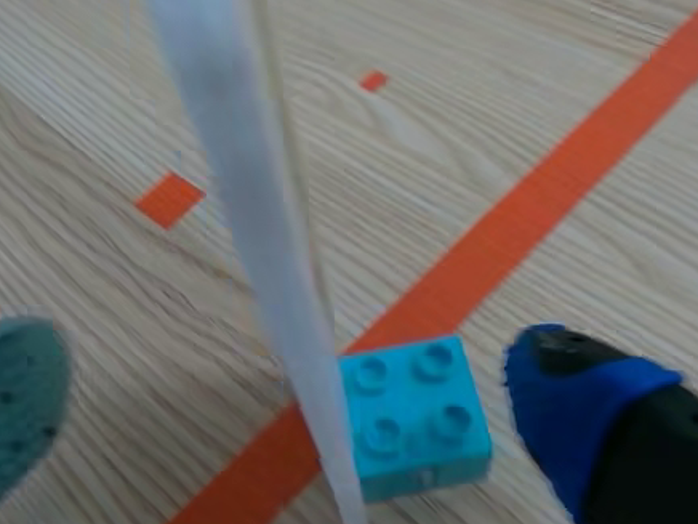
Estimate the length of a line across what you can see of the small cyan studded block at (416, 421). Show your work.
True span ≈ 3.4 cm
Edges: (401, 344), (430, 487)
Span in the image = √((430 - 401)² + (487 - 344)²) = 146 px
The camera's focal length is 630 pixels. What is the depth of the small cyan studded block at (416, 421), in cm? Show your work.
Depth = focal length · true span / span in the image = 630 · 3.4 / 146 = 14.7 cm
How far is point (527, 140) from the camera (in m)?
0.214
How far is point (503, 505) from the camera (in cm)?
15.3
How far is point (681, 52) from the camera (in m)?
0.226
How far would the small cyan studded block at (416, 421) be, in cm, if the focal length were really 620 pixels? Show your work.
Depth = focal length · true span / span in the image = 620 · 3.4 / 146 = 14.4 cm
